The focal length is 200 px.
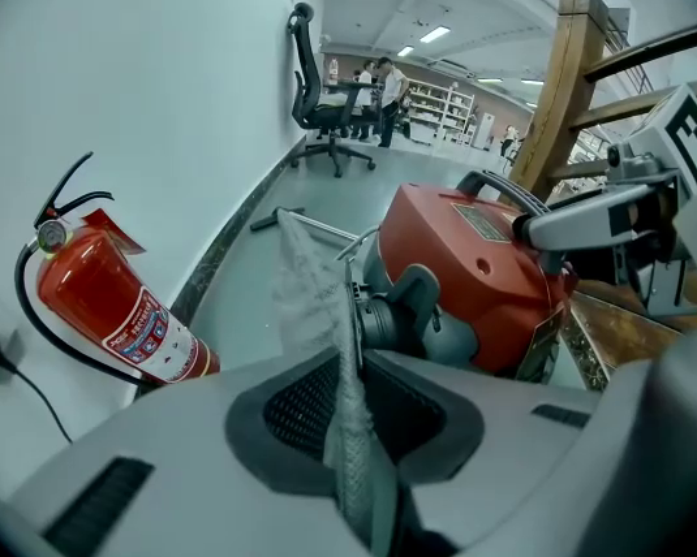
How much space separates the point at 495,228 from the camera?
0.16 m

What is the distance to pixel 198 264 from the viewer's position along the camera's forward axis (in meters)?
0.51

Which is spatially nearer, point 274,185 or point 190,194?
point 190,194

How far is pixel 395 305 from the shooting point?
0.14 metres

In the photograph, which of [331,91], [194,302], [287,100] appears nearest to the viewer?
[194,302]

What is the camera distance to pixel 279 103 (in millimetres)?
924

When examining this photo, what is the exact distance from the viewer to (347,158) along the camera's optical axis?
161.4 centimetres

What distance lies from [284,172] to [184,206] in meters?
1.01

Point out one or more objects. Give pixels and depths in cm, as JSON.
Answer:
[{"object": "grey inlet port", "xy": [408, 311], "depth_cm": 13.1}]

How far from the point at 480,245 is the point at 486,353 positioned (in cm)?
8.4

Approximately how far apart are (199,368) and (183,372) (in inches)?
1.76

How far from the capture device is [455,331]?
128 millimetres

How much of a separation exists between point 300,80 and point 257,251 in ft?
4.04

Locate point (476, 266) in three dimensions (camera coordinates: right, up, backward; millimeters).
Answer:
(81, 6, -112)

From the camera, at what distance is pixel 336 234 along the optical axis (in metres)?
0.73

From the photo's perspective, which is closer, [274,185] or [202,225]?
[202,225]

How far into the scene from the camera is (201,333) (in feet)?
1.53

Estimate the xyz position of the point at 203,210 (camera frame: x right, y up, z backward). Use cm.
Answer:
(-45.5, 20.5, -50.9)
